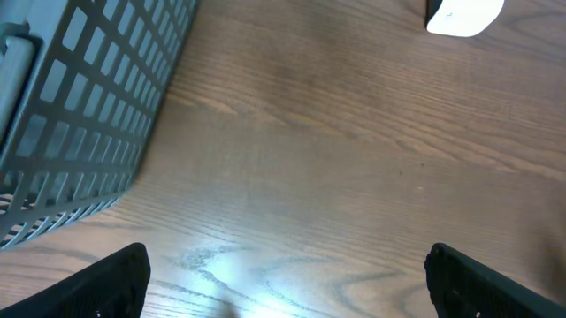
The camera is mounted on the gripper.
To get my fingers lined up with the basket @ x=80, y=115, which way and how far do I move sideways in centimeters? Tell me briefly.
Looks like 15.0 cm left.
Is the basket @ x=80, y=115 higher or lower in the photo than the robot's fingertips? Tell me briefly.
The basket @ x=80, y=115 is higher in the photo.
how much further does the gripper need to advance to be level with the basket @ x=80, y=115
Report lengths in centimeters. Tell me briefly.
Something like 13.0 cm.
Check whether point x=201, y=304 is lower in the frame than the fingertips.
Yes.
